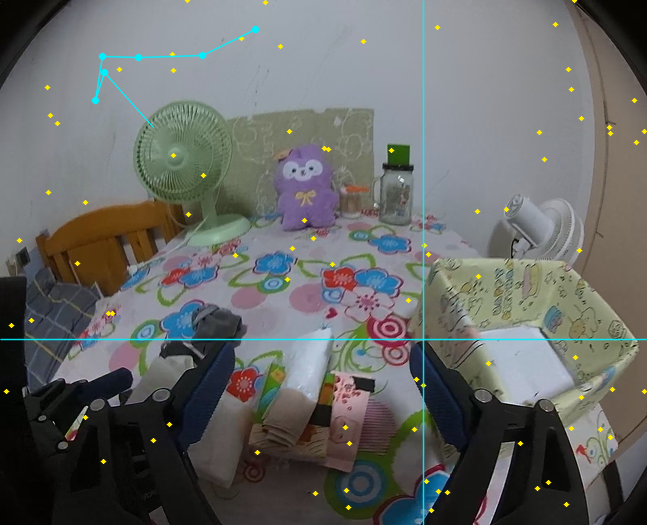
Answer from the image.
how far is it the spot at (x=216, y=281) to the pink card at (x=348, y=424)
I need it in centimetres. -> 30.6 centimetres
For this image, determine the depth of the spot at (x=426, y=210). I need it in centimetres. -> 65.3 centimetres
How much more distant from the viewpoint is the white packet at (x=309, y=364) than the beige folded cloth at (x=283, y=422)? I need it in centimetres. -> 3.8 centimetres
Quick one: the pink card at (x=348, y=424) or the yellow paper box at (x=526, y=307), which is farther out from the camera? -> the yellow paper box
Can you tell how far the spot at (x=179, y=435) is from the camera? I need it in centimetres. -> 5.5 centimetres
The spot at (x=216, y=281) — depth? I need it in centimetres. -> 38.2 centimetres
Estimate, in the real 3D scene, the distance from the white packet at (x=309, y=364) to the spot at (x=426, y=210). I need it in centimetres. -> 62.7 centimetres
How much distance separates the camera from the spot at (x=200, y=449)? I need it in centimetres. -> 12.1 centimetres
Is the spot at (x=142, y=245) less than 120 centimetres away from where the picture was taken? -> yes
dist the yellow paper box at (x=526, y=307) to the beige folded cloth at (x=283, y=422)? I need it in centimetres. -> 27.2 centimetres
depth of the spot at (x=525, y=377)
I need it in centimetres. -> 17.4 centimetres
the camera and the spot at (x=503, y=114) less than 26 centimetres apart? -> no
